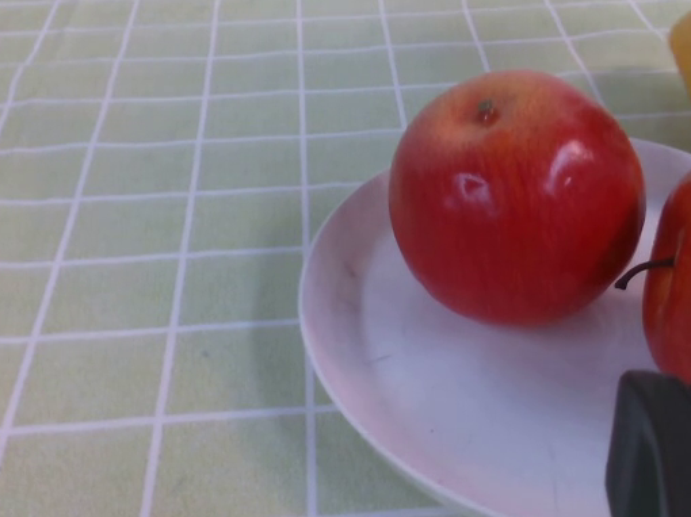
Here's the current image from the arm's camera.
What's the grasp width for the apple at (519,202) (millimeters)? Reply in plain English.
76 mm

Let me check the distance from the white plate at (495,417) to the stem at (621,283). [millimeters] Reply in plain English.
Somewhere around 59 mm.

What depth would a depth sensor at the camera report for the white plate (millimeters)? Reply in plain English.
It's roughly 254 mm from the lens.

